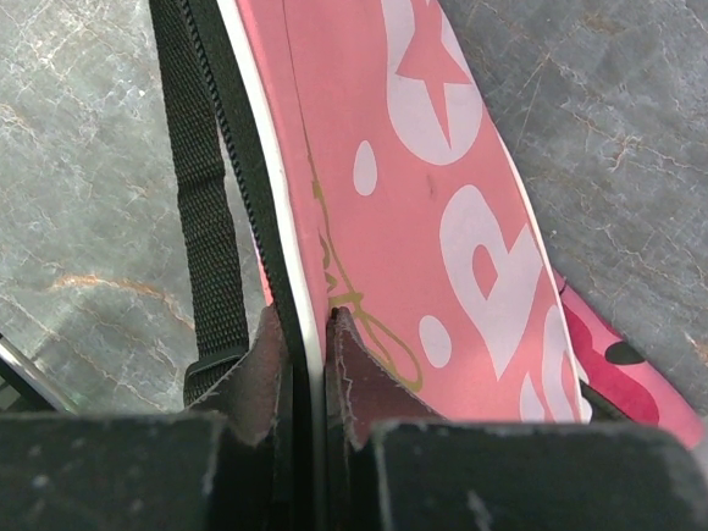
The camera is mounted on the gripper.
[request] What is the true 3D distance from the spot at (23, 392) to the spot at (68, 28)?
A) 68 centimeters
B) 25 centimeters
C) 111 centimeters
D) 41 centimeters
[reply] B
[request] in the picture how much farther away the spot at (23, 392) is than the spot at (71, 103)
A) 33 centimeters
B) 7 centimeters
C) 72 centimeters
D) 15 centimeters
[reply] B
[request] What's the range from the camera to the spot at (68, 28)?
A) 28 centimeters
B) 13 centimeters
[reply] A
[request] The spot at (71, 103) from the spot at (83, 50), distance?
A) 1 centimeter
B) 2 centimeters
C) 5 centimeters
D) 3 centimeters
[reply] D
[request] depth of the spot at (92, 213)
A) 32 centimeters
B) 7 centimeters
C) 15 centimeters
[reply] A
[request] Let me know the depth of the spot at (104, 177).
A) 48 centimeters
B) 20 centimeters
C) 31 centimeters
D) 73 centimeters
[reply] C
[request] Depth of the spot at (83, 50) from the viewer?
A) 14 centimeters
B) 20 centimeters
C) 41 centimeters
D) 28 centimeters
[reply] D
[request] distance from camera to the spot at (73, 28)?
A) 57 centimeters
B) 7 centimeters
C) 14 centimeters
D) 28 centimeters
[reply] D
